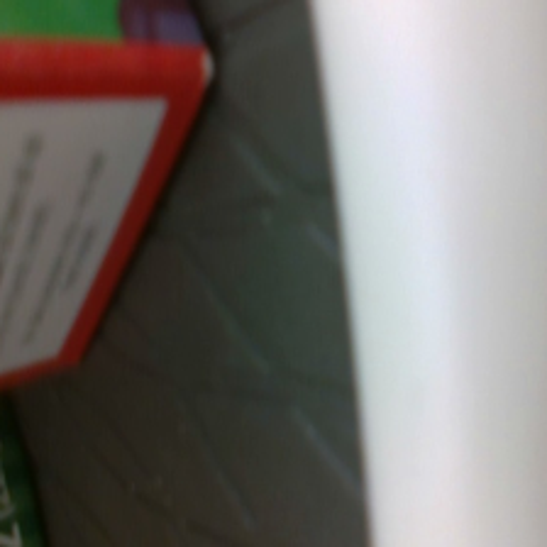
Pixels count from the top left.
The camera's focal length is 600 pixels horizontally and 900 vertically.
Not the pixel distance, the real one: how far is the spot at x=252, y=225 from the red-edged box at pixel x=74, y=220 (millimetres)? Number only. 15
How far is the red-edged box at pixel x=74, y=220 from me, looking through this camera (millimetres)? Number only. 51
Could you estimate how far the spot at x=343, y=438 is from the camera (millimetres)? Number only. 45
